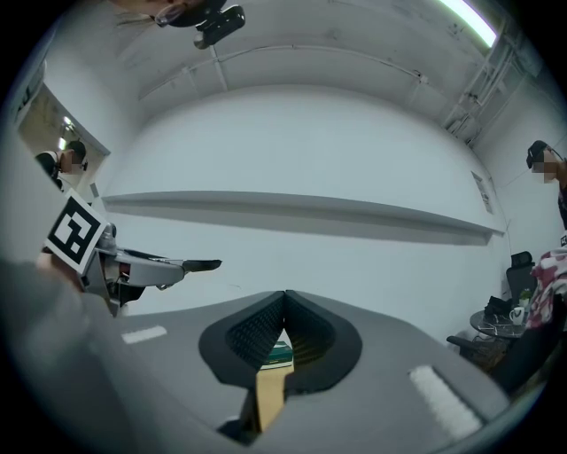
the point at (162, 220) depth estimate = 854 mm
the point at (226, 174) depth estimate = 733 mm
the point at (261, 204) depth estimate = 812 mm
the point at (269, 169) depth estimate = 719 mm
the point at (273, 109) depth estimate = 958 mm
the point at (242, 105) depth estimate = 1043 mm
